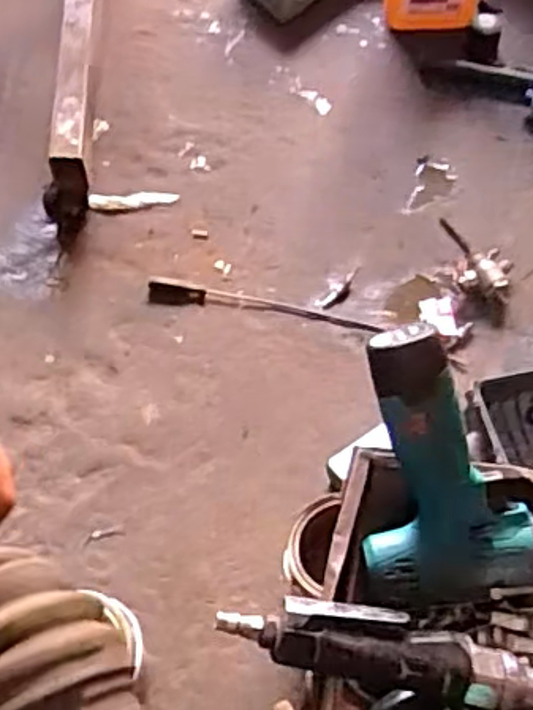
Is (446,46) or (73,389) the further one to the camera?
(446,46)

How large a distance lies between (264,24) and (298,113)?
0.831ft

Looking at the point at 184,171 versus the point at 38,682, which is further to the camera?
the point at 184,171

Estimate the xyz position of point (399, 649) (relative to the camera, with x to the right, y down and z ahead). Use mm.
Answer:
(80, 177, 519)

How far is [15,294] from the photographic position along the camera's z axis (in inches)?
64.89

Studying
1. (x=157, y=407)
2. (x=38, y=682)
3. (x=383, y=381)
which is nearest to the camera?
(x=38, y=682)

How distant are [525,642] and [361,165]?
1278 millimetres

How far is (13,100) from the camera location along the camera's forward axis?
5.862 feet

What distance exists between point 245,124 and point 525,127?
0.54 meters

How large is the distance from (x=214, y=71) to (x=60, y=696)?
1.69 m

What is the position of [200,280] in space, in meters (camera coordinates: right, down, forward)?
(-0.119, -0.133, 1.607)

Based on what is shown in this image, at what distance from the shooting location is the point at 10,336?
1.62 metres

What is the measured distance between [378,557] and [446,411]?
0.372 feet

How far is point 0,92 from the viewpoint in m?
1.81

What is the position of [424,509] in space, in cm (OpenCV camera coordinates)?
(10.5, 10.2, 57.4)

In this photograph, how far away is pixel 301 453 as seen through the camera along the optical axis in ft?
4.66

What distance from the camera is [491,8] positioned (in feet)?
5.98

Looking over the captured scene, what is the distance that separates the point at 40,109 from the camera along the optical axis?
5.798ft

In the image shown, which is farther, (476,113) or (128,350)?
(476,113)

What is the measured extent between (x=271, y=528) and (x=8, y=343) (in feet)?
1.97

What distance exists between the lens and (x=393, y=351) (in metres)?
0.54

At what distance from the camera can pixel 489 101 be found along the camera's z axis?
5.777 feet

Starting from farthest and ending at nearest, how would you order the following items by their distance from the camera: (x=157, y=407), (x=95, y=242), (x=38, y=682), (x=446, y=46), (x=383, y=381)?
(x=446, y=46), (x=95, y=242), (x=157, y=407), (x=383, y=381), (x=38, y=682)
